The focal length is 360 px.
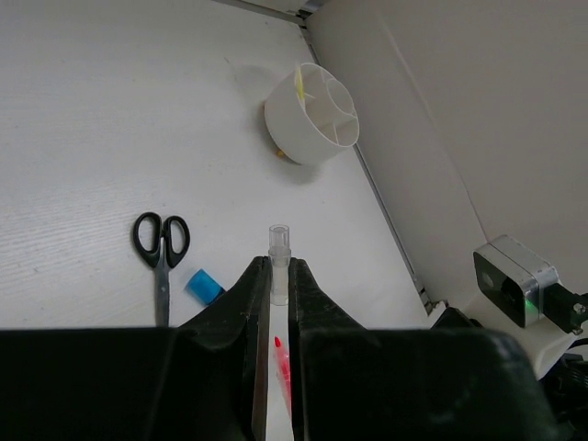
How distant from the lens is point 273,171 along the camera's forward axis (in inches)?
22.46

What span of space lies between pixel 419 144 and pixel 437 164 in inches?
2.28

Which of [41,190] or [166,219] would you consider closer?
[41,190]

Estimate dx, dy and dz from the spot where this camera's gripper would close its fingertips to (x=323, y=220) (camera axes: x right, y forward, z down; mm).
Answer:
(53, 470, -24)

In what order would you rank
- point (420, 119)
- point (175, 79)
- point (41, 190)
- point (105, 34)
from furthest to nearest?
point (420, 119) > point (175, 79) > point (105, 34) > point (41, 190)

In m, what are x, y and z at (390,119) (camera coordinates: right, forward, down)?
(0.206, 0.785, -0.232)

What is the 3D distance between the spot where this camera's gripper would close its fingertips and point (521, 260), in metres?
0.142

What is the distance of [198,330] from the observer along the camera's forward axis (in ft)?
0.247

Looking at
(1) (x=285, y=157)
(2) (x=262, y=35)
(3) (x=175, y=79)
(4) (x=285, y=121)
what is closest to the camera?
(3) (x=175, y=79)

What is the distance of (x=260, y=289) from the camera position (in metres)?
0.106

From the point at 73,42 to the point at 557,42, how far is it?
707mm

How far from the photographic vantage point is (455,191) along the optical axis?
741mm

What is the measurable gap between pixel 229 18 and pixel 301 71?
186 millimetres

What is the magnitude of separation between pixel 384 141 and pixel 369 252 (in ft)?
0.894

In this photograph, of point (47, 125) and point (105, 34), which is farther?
point (105, 34)

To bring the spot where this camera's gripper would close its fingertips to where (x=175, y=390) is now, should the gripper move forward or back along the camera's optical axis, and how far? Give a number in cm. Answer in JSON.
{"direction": "back", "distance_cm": 11.1}

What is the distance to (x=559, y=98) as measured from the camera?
597 millimetres

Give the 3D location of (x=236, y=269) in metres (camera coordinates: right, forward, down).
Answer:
(-0.077, 0.462, 0.056)

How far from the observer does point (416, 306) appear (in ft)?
2.435

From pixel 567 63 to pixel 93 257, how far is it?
0.742 meters

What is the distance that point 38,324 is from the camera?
0.996ft

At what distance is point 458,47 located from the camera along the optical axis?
671mm

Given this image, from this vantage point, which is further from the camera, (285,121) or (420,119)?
(420,119)

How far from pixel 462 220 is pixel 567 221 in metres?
0.177

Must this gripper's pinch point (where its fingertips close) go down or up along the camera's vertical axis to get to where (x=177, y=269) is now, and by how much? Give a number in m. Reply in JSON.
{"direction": "down", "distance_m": 0.034}

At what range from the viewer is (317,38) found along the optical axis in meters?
0.845

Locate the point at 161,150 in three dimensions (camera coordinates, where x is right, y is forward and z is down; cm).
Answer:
(-16.7, 44.1, -9.3)
